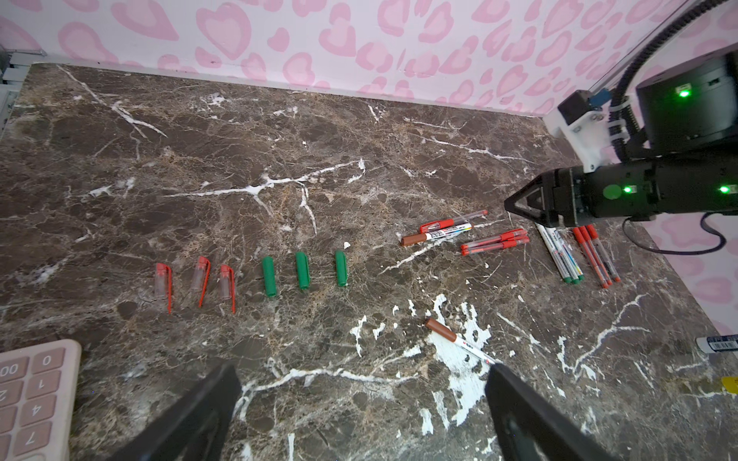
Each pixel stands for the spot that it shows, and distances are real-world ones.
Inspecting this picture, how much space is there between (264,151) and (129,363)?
0.275 metres

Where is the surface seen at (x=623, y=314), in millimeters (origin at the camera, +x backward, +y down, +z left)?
(-458, 139, -470)

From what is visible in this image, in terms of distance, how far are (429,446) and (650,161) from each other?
1.160 ft

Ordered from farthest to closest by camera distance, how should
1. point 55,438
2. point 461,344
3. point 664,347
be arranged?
1. point 664,347
2. point 461,344
3. point 55,438

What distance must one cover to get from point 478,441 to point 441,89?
600 mm

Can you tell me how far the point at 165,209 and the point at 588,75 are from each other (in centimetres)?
95.1

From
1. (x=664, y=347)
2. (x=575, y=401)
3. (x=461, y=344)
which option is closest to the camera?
(x=461, y=344)

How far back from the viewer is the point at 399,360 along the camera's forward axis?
309 mm

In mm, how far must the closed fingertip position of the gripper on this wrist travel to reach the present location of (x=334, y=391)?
212

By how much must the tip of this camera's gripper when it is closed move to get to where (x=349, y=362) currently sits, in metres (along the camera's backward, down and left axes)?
(-0.197, 0.089, 0.010)

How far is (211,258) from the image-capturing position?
29.6 cm

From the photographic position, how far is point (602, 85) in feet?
2.218

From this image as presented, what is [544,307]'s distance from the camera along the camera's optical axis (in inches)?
16.20

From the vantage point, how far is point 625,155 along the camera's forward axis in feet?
0.905

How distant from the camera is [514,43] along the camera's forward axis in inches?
21.02

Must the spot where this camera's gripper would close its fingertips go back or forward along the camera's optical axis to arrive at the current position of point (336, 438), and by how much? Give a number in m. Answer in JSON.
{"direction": "forward", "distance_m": 0.163}

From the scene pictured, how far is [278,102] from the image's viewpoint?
43.6cm

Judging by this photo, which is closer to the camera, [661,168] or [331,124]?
[661,168]

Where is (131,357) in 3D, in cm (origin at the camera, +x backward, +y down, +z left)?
(-23.8, 11.0, 21.0)

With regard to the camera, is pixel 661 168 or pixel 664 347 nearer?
pixel 661 168

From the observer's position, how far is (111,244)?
0.272 metres

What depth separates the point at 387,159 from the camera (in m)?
0.452

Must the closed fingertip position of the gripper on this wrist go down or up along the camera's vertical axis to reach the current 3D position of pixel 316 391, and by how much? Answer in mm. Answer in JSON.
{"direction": "down", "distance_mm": 107}

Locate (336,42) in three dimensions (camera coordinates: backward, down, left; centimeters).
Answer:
(-44.8, -30.5, 3.9)

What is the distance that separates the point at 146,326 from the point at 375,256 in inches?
10.21

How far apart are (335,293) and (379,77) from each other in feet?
1.376

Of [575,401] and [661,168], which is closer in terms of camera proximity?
[661,168]
